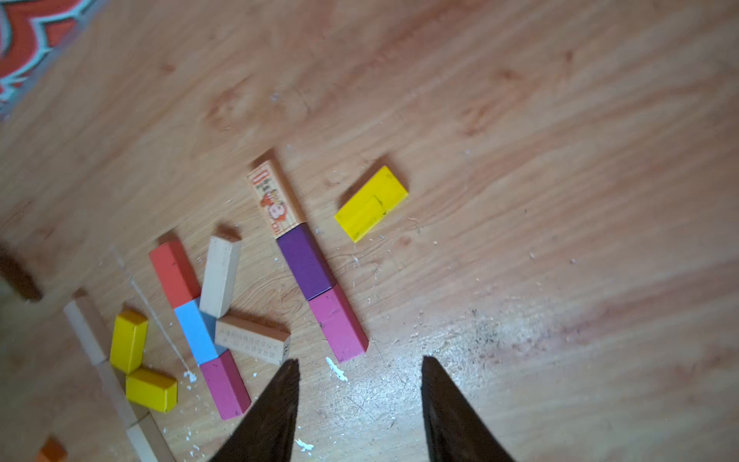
1. Check whether the yellow wooden block at pixel x=129, y=329 lies right of the TCP. Return a boolean.
False
2. Compute the depth of the magenta block at pixel x=332, y=310 in camera coordinates.
232 millimeters
3. Give me the range from the camera to the purple block at pixel x=298, y=246.
234 millimeters
4. Does reaching the purple block at pixel x=298, y=246 mean moving the hand left or right?
Left
